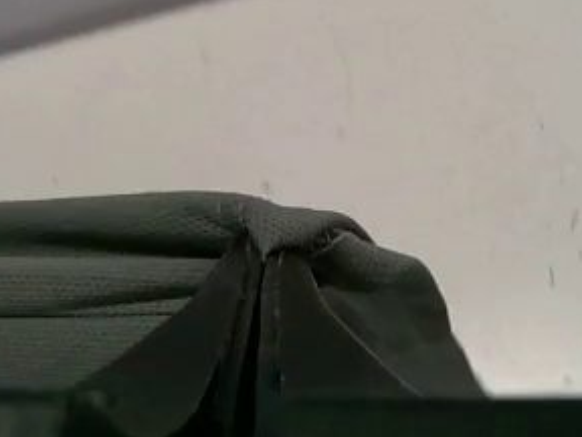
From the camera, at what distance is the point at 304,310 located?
0.104 meters

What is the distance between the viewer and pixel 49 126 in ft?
2.450

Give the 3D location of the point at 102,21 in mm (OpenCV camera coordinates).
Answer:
(-191, -200, 791)

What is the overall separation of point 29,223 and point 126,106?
55.5 centimetres

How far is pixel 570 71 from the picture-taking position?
23.37 inches

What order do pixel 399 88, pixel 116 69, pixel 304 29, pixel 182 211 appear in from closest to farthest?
pixel 182 211 < pixel 399 88 < pixel 304 29 < pixel 116 69

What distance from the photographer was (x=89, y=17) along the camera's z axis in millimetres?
784

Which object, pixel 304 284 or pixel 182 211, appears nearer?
pixel 304 284

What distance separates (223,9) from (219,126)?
0.138 m

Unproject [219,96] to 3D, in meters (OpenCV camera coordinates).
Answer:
(-0.063, -0.108, 0.696)

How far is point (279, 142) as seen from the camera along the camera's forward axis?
2.135ft

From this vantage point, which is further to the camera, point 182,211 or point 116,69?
point 116,69

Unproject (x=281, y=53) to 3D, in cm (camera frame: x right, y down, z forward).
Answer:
(-0.8, -14.6, 69.5)

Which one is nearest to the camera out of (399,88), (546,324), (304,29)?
(546,324)

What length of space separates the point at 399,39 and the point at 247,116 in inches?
5.68

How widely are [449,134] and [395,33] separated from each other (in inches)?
4.61

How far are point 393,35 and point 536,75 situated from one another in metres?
0.129

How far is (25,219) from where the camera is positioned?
19.0cm

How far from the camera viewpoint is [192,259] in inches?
6.98

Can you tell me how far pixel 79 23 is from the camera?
78.9cm

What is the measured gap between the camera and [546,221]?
54.6 centimetres

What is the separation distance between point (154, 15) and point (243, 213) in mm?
660

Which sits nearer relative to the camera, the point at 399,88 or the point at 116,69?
the point at 399,88
